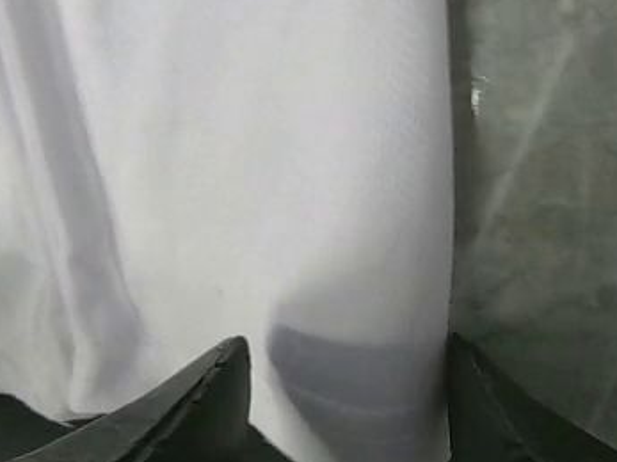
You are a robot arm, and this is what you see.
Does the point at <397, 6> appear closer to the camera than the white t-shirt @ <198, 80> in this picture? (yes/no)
Yes

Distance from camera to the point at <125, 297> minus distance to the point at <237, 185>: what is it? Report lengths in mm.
Approx. 33 mm

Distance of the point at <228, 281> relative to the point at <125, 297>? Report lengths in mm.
Approx. 38 mm

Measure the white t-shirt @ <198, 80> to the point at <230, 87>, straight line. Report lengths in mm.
Approx. 8 mm

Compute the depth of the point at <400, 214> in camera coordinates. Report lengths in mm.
Approx. 129 mm

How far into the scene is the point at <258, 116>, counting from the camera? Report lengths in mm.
Approx. 143 mm

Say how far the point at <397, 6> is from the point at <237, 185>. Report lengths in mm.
Approx. 53 mm

